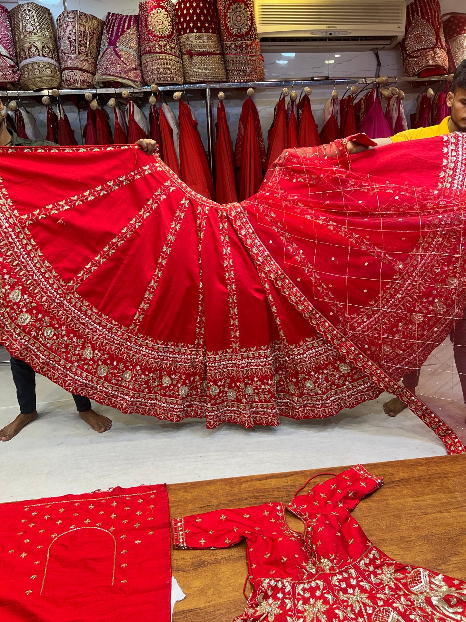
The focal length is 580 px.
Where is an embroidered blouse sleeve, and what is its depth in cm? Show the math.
Pixel: (338, 492)
Endpoints: (291, 509), (380, 477)
Size in pixels = √((380 − 291)² + (509 − 477)²) = 95 px
True size ≈ 34.5 cm
Distance from the camera = focal length × true size ÷ size in pixels = 580 × 34.5 ÷ 95 = 210.6 cm
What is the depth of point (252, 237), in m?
2.463
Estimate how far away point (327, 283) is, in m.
2.399
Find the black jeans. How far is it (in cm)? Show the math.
Pixel: (30, 388)
Endpoints: (11, 372), (84, 412)
Size in pixels = √((84 − 11)² + (412 − 372)²) = 83 px
True size ≈ 38.3 cm
Distance from the camera = focal length × true size ÷ size in pixels = 580 × 38.3 ÷ 83 = 267.6 cm
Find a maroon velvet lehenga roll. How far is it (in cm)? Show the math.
Pixel: (78, 47)
Endpoints: (77, 87), (79, 10)
Size in pixels = √((79 − 77)² + (87 − 10)²) = 77 px
True size ≈ 44.7 cm
Distance from the camera = focal length × true size ÷ size in pixels = 580 × 44.7 ÷ 77 = 336.7 cm
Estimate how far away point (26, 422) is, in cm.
272.1
